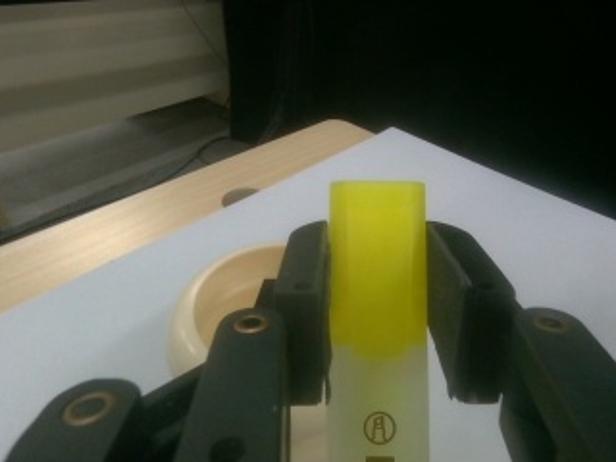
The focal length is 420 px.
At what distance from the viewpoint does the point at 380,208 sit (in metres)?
0.084

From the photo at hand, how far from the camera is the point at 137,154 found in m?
1.669

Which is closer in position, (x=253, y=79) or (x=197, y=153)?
(x=253, y=79)

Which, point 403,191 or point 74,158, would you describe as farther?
point 74,158

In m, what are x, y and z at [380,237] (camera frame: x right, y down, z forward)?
(0.015, 0.001, 0.085)

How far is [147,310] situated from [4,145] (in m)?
1.198

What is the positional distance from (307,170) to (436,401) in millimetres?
274

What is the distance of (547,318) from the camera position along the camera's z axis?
6.7 centimetres

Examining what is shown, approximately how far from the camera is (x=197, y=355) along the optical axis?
168 mm

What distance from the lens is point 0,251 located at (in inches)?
14.56

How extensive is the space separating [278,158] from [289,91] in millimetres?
931

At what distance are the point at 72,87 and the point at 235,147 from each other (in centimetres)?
63.9

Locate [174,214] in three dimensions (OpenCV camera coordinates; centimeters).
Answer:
(-13.1, -1.6, 42.1)

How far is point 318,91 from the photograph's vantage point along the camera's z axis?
132.2 centimetres

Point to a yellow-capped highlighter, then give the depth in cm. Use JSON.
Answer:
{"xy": [378, 308], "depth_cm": 8.6}

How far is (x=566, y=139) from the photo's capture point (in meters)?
0.719

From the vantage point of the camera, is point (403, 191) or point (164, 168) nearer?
point (403, 191)

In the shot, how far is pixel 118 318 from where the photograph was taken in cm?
29.5
